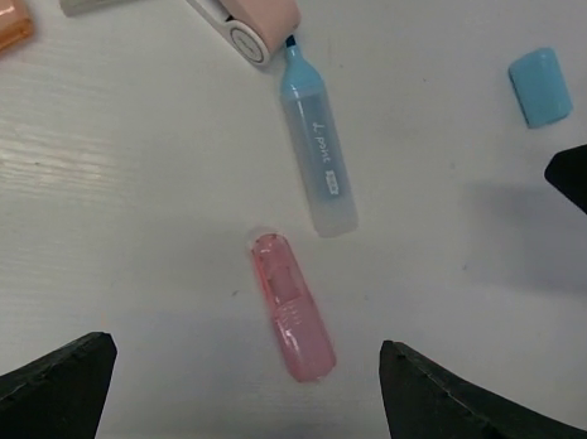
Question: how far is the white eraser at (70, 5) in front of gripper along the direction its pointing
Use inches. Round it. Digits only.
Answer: 6

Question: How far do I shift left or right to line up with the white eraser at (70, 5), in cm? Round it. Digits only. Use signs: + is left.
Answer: 8

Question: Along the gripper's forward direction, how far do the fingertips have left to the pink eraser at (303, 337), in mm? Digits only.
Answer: 73

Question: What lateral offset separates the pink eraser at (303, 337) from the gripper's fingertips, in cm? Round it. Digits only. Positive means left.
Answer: -3

